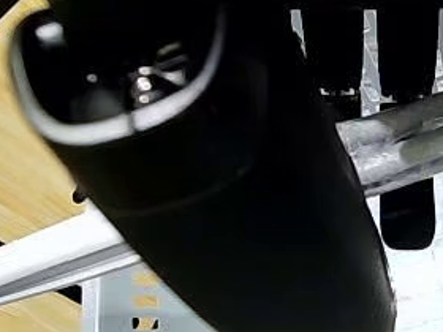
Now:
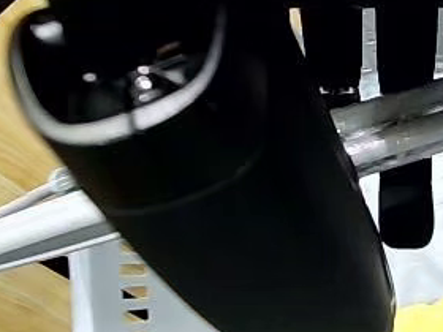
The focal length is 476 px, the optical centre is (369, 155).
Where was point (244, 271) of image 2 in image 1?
on the gripper
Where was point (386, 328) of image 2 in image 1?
on the gripper
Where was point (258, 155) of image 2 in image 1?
on the gripper
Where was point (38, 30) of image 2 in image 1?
on the gripper
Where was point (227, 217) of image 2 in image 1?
on the gripper
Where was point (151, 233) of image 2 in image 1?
on the gripper
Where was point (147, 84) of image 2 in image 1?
on the gripper
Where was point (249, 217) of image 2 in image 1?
on the gripper
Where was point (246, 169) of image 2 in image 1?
on the gripper
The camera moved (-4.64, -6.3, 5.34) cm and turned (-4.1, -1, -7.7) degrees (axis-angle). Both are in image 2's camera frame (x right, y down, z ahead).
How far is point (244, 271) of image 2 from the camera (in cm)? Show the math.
In image 1: it moves with the camera, so can't triangulate
Estimated depth ≈ 7.7 cm
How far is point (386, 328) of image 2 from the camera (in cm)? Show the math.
In image 1: it moves with the camera, so can't triangulate
Estimated depth ≈ 11.3 cm
